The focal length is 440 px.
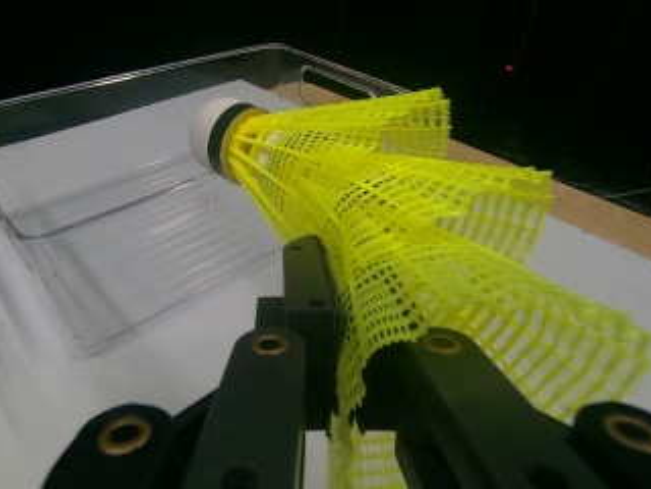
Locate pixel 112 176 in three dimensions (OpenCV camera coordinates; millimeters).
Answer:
(-172, -55, 343)

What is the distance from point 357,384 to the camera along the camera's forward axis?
0.258 ft

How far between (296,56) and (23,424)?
0.324 meters

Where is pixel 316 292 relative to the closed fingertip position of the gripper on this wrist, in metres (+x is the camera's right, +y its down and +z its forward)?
(-0.002, 0.000, -0.029)

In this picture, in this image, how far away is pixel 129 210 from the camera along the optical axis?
0.187 metres

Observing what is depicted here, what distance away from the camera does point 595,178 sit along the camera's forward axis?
4.946 ft

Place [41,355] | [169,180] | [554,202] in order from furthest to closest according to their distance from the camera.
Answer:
[554,202]
[169,180]
[41,355]

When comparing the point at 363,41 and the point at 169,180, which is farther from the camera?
the point at 363,41

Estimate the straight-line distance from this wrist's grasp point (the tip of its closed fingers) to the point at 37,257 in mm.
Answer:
133

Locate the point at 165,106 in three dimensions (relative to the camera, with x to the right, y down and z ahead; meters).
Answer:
(-0.128, -0.110, 0.344)

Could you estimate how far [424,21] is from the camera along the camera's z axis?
1314 millimetres

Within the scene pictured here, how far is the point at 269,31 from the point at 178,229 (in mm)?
950

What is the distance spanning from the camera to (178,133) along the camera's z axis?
368mm

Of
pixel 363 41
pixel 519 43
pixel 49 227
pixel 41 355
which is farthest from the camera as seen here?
pixel 519 43

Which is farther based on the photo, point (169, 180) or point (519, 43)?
point (519, 43)

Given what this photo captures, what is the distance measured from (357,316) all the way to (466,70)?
146.4 centimetres

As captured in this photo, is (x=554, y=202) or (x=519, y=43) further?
(x=519, y=43)

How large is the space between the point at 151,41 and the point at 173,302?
741 mm

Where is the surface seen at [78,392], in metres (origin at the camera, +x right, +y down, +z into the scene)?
(-0.118, 0.070, 0.200)

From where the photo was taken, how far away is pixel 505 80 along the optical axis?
5.739 ft

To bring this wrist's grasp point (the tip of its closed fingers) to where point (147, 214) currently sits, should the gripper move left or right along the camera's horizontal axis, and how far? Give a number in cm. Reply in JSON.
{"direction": "left", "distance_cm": 8.1}

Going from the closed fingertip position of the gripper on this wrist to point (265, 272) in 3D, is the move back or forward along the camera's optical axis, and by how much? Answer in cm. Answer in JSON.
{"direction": "forward", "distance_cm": 16.1}

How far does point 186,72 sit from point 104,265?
0.168m

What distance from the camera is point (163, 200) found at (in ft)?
0.648

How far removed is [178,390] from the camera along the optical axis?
20.6 cm

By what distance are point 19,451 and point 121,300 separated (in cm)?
8.9

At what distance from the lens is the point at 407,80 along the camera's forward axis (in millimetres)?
1426
